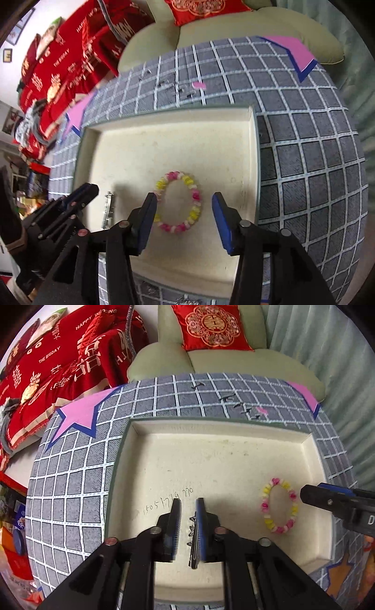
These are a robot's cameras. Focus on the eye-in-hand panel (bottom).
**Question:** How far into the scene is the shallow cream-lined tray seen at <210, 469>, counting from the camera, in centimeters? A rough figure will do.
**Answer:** About 18 centimeters.

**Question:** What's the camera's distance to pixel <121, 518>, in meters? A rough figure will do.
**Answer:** About 0.15 meters.

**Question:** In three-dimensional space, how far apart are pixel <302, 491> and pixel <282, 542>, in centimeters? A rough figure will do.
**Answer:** About 8 centimeters.

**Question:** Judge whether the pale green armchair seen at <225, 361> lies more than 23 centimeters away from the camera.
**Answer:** Yes.

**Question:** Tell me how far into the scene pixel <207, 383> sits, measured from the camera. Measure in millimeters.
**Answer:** About 262 millimeters.

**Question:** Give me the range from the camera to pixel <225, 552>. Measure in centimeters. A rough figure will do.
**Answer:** About 6 centimeters.

